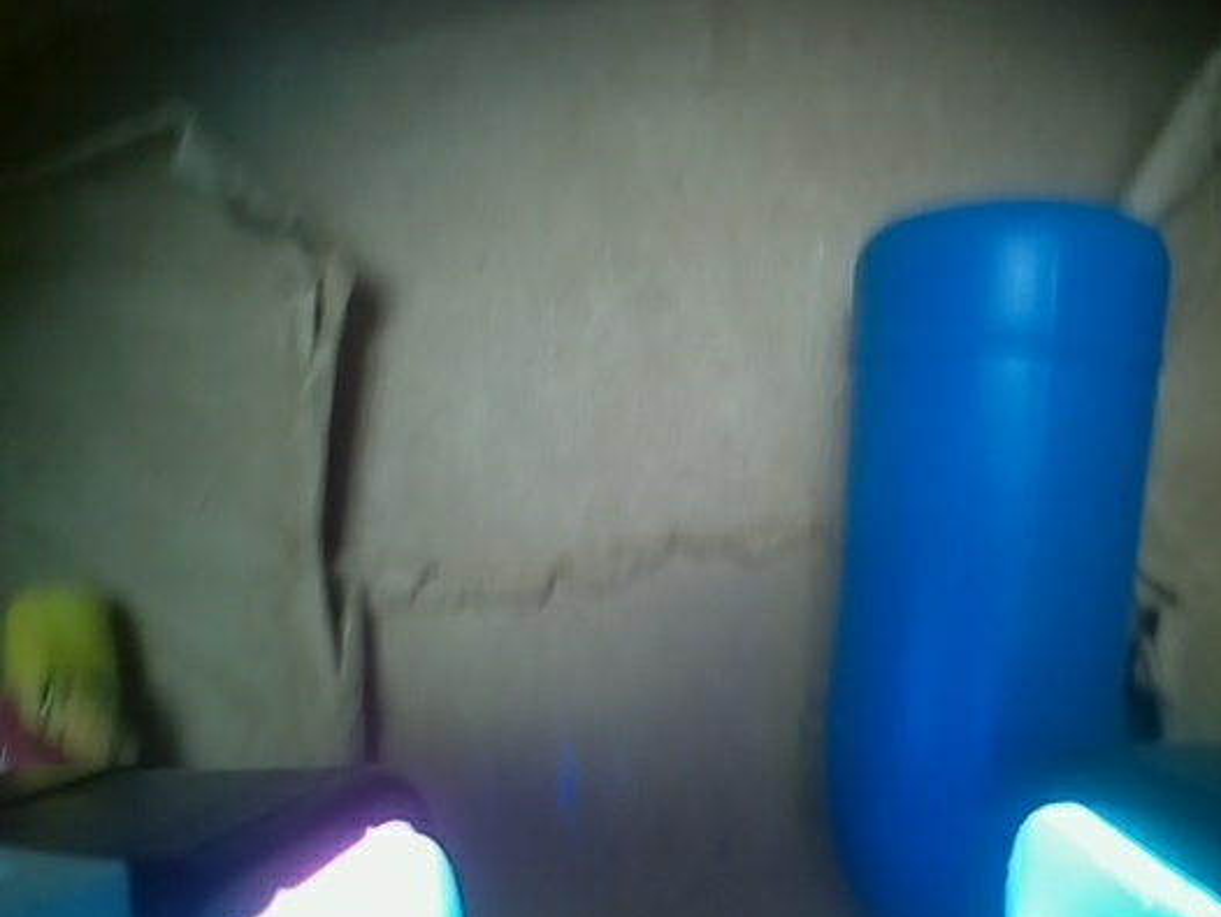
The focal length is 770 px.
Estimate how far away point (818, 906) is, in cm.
10.2
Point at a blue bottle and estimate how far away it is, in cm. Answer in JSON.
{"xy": [1008, 335], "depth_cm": 7.8}
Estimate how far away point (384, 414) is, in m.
0.100
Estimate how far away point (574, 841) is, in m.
0.101
